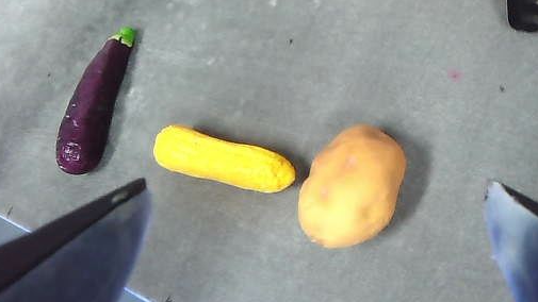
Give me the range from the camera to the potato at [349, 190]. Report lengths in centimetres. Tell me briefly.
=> The z-distance from the camera to the potato at [349, 190] is 31.4 cm.
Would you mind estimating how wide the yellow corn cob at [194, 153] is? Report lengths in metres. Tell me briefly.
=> The width across the yellow corn cob at [194, 153] works out to 0.032 m.
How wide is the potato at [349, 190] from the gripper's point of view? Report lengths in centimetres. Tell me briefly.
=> A gripper closing on the potato at [349, 190] needs an opening of about 6.2 cm.
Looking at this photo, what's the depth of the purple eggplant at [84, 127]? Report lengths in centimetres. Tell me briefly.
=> Relative to the camera, the purple eggplant at [84, 127] sits at a depth of 45.3 cm.
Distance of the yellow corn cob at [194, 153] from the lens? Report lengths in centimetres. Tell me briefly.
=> The depth of the yellow corn cob at [194, 153] is 39.4 cm.
